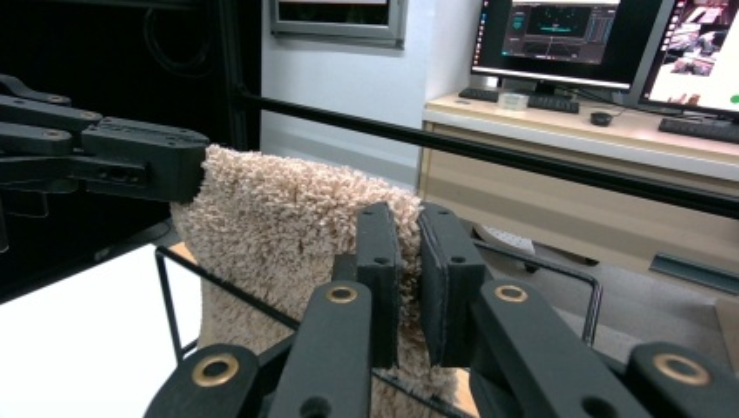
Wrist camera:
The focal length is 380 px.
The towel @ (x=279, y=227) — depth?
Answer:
137 mm or so.
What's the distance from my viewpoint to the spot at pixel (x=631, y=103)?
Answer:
1358 mm or so.
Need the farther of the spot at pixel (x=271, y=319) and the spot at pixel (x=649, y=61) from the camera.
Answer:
The spot at pixel (x=649, y=61) is the farther one.
